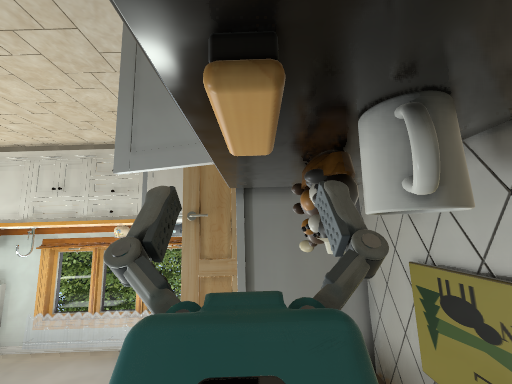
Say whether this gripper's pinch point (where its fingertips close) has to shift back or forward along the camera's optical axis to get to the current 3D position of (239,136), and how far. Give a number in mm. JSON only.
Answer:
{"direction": "forward", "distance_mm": 59}

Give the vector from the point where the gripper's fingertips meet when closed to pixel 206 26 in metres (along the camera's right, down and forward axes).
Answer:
(-0.022, -0.088, 0.003)

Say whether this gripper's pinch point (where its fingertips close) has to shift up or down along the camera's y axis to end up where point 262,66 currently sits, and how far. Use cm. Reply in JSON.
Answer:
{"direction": "up", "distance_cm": 6.4}

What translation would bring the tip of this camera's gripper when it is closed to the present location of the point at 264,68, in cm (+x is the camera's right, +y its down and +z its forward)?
(0.8, -6.3, -0.4)

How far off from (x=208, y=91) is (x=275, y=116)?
0.047 m

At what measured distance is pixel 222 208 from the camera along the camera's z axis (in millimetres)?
1582

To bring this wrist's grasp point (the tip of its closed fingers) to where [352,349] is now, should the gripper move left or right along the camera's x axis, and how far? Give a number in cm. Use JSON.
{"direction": "right", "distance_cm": 2.5}

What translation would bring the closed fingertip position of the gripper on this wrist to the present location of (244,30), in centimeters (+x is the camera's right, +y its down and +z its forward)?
(-0.2, -8.9, 0.7)

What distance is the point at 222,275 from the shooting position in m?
1.502

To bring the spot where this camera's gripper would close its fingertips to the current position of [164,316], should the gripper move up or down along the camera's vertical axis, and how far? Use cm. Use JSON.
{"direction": "down", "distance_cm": 3.0}

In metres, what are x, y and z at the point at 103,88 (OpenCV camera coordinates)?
(-1.092, -0.741, 1.672)

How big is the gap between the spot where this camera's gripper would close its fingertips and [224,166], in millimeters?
283

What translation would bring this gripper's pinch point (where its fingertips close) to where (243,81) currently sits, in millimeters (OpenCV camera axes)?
(-2, -57, -2)

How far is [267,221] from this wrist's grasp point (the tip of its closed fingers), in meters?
0.488

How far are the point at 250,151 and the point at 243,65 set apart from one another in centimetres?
10.1

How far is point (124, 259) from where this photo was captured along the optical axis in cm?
8.3

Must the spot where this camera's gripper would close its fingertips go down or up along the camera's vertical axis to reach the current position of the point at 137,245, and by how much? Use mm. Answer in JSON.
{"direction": "down", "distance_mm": 19}

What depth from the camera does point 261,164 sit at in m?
0.390

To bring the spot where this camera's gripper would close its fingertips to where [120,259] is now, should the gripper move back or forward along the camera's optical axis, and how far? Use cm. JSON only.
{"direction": "back", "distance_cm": 3.8}

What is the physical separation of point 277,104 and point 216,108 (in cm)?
3.6
